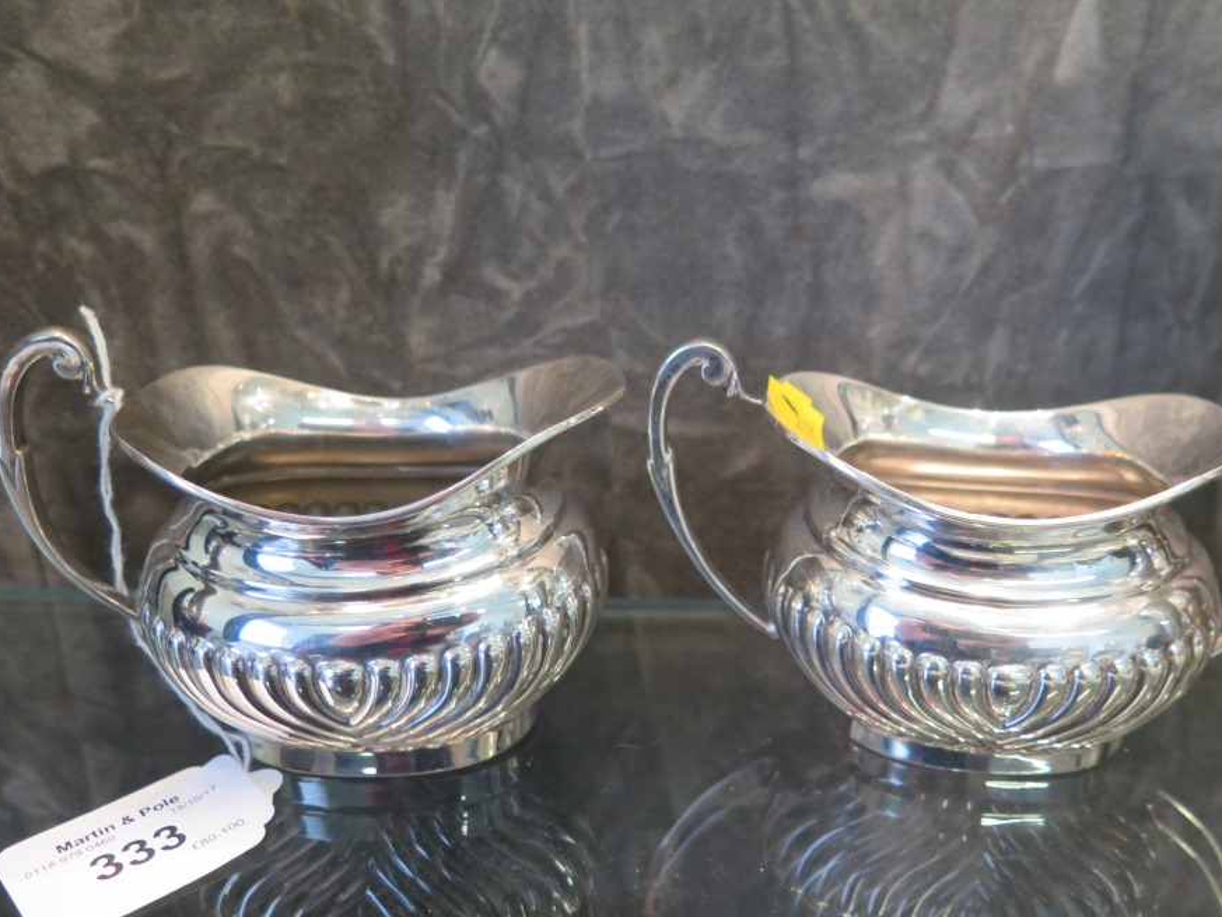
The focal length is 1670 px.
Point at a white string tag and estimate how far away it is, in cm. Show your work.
Position in the image: (136, 849)
Edges: (16, 903), (282, 780)
Apparent span = sqrt((282 - 16)**2 + (903 - 780)**2) = 293 px
Real span ~ 6.6 cm
Distance = focal length * real span / apparent span = 1670 * 6.6 / 293 = 37.6 cm
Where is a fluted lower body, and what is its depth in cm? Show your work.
Position in the image: (377, 630)
Edges: (149, 648), (595, 618)
Apparent span = sqrt((595 - 149)**2 + (648 - 618)**2) = 447 px
Real span ~ 9.9 cm
Distance = focal length * real span / apparent span = 1670 * 9.9 / 447 = 37.0 cm
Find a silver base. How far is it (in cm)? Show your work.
Position in the image: (395, 758)
Edges: (258, 760), (524, 737)
Apparent span = sqrt((524 - 258)**2 + (760 - 737)**2) = 267 px
Real span ~ 6.3 cm
Distance = focal length * real span / apparent span = 1670 * 6.3 / 267 = 39.4 cm
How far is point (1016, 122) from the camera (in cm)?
42.1
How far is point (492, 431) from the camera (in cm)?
41.3
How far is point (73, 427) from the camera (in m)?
0.454
